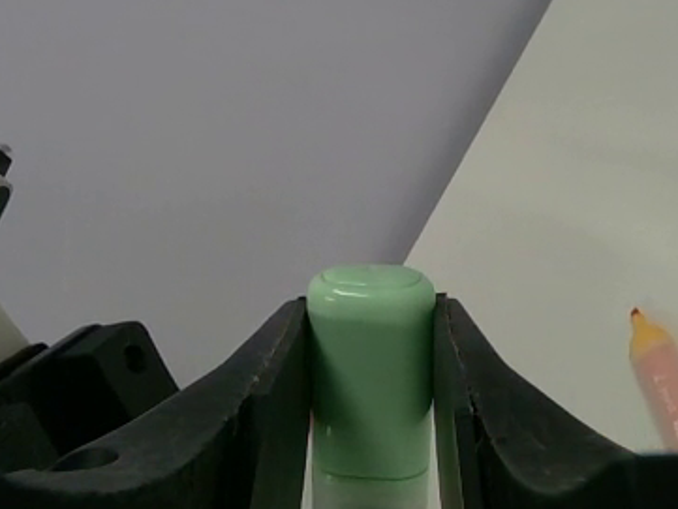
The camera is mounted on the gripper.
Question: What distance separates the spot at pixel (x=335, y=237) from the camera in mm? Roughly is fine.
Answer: 612 mm.

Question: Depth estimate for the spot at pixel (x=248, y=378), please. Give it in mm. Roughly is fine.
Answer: 105 mm.

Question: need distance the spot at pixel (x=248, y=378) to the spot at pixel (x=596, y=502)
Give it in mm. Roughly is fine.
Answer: 73 mm.

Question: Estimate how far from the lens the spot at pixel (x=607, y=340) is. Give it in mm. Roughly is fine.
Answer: 380 mm.

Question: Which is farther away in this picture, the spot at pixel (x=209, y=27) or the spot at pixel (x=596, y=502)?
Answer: The spot at pixel (x=209, y=27).

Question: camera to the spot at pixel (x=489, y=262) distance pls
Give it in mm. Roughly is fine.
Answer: 496 mm.

